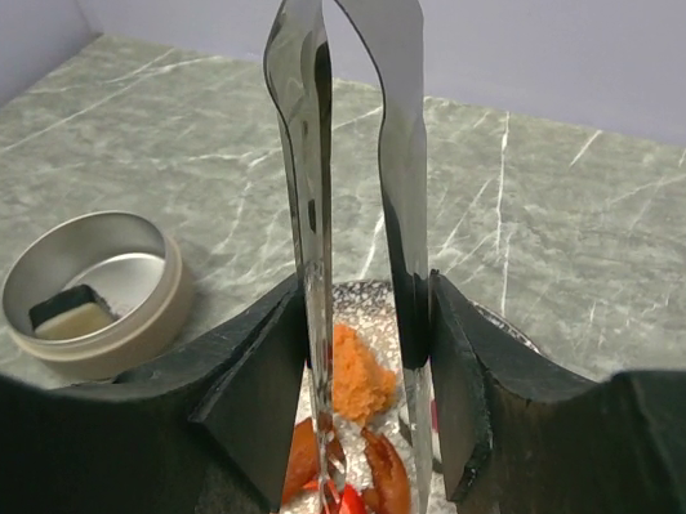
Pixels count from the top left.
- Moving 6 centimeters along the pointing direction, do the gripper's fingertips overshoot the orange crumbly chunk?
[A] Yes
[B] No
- A
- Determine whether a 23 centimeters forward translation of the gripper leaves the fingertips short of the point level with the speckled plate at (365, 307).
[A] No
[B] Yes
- A
